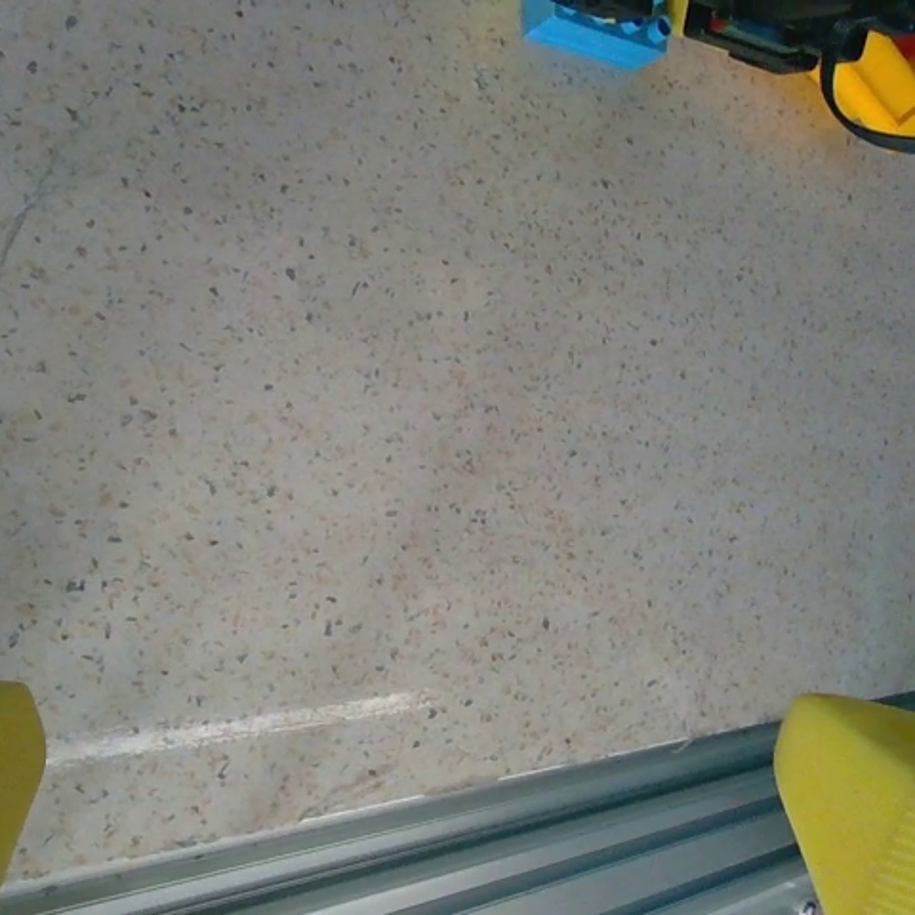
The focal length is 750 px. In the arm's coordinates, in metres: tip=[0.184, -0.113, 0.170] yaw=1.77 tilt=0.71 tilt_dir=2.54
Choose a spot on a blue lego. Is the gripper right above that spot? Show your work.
Blue lego: at (631, 46)
Going straight down, the gripper lands at: (141, 564)
Offset right in the image ≈ 0.191 m
Offset up in the image ≈ 0.205 m
Image right, in the arm's axes = (cos(yaw), sin(yaw)) = (cos(1.77), sin(1.77)) = (-0.198, 0.980)
Image up, in the arm's axes = (-sin(yaw), cos(yaw)) = (-0.980, -0.198)
Move = offset right * image right + offset up * image up = 0.191 * (-0.198, 0.980) + 0.205 * (-0.980, -0.198) = (-0.239, 0.147) m
New position = tip + move = (0.184, -0.113) + (-0.239, 0.147) = (-0.055, 0.034) m
Length of the move = sqrt((-0.239)^2 + 0.147^2) = 0.281 m
Lined up (within 0.02 m)? 0.281 >= 0.02, so no
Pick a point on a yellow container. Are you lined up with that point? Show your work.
Yellow container: at (894, 94)
Going straight down, the gripper lands at: (141, 564)
Offset right in the image ≈ 0.352 m
Offset up in the image ≈ 0.215 m
Image right, in the arm's axes = (cos(yaw), sin(yaw)) = (cos(1.77), sin(1.77)) = (-0.198, 0.980)
Image up, in the arm's axes = (-sin(yaw), cos(yaw)) = (-0.980, -0.198)
Move = offset right * image right + offset up * image up = 0.352 * (-0.198, 0.980) + 0.215 * (-0.980, -0.198) = (-0.280, 0.302) m
New position = tip + move = (0.184, -0.113) + (-0.280, 0.302) = (-0.096, 0.189) m
Length of the move = sqrt((-0.280)^2 + 0.302^2) = 0.412 m
Lined up (within 0.02 m)? 0.412 >= 0.02, so no
